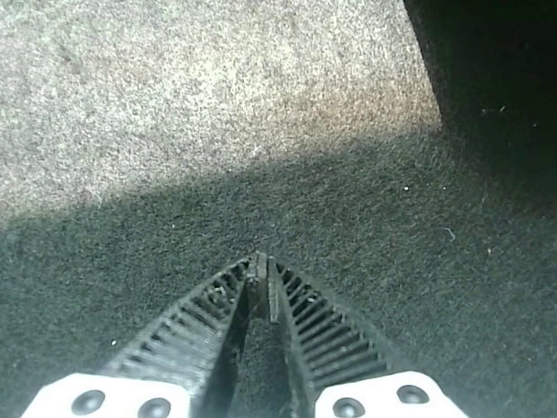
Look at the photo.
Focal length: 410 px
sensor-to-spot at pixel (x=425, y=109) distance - 15 cm
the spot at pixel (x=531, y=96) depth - 14 cm
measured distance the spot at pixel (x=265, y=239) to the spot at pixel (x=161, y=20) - 9 cm
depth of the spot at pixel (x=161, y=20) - 16 cm
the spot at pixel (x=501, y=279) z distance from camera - 14 cm
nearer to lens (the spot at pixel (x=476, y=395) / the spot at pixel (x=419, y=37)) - The spot at pixel (x=476, y=395)
